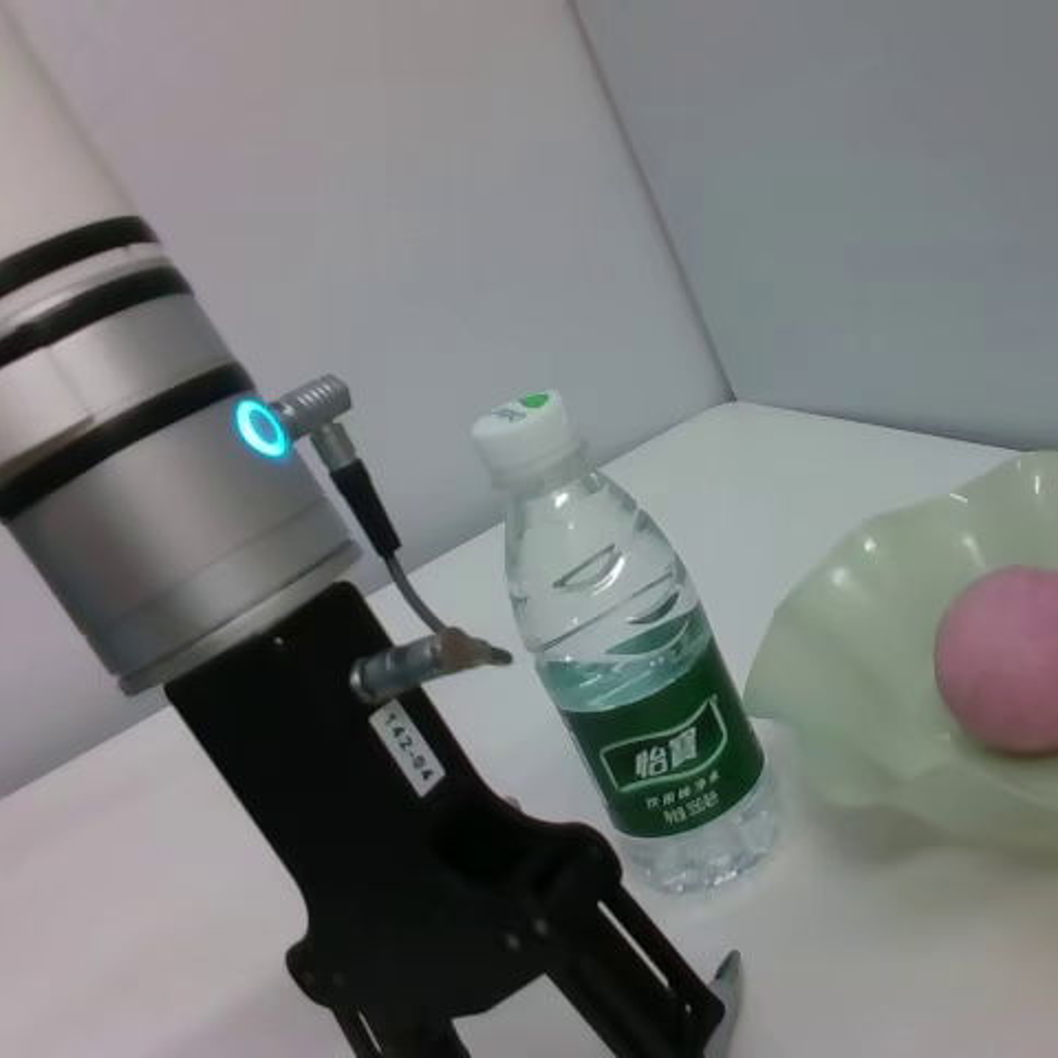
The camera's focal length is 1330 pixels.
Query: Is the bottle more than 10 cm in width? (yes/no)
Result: no
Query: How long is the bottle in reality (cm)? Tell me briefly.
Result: Maybe 17.7 cm.
